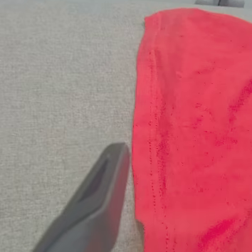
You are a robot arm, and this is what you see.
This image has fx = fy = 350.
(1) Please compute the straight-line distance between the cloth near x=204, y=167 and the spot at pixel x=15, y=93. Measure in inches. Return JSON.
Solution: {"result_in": 5.7}
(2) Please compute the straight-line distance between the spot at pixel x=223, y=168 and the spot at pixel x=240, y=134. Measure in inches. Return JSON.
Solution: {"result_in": 1.4}
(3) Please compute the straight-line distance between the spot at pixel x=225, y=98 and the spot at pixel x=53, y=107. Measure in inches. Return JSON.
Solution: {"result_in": 5.0}
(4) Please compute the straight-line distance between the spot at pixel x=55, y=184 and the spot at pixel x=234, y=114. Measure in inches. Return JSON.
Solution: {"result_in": 5.4}
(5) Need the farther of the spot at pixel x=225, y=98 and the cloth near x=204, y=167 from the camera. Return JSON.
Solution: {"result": "spot at pixel x=225, y=98"}
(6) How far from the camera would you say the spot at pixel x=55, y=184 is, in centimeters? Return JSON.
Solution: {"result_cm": 22.2}
